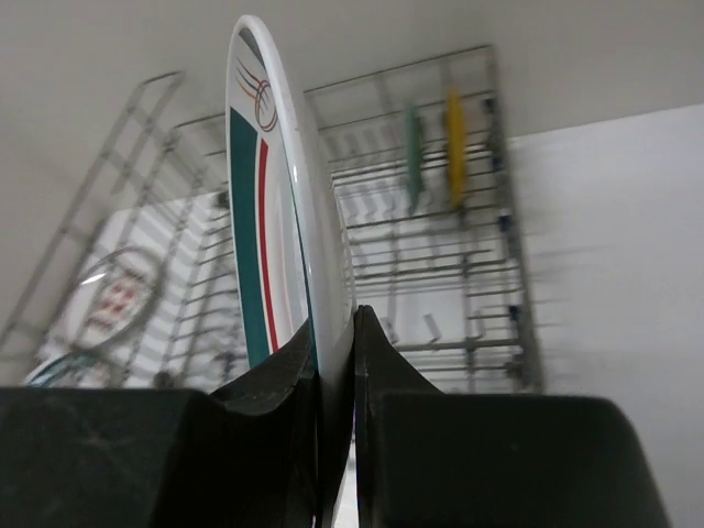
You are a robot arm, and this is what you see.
From the viewpoint of this photo, point (403, 331) is 52.0 centimeters away.
Along the camera's viewing axis, point (543, 139) is 62.5 centimeters out.
The actual distance between point (328, 351) and point (474, 26) is close to 53.4 centimeters.
Point (358, 51) is at a depth of 55.4 centimeters.
